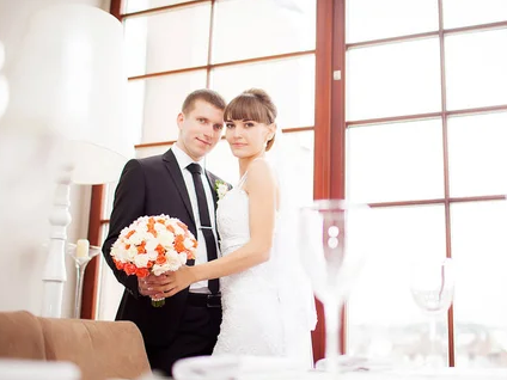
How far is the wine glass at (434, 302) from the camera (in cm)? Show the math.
Endpoints: (432, 257), (432, 364)
Actual size ≈ 16.6 cm
Apparent size = 364 − 257 = 107 px
Focal length ≈ 590 px
Distance = focal length × actual size / apparent size = 590 × 16.6 / 107 = 91.5 cm
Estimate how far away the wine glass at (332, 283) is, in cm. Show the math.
Endpoints: (333, 200), (333, 372)
Actual size ≈ 18.7 cm
Apparent size = 372 − 200 = 172 px
Distance = focal length × actual size / apparent size = 590 × 18.7 / 172 = 64.1 cm
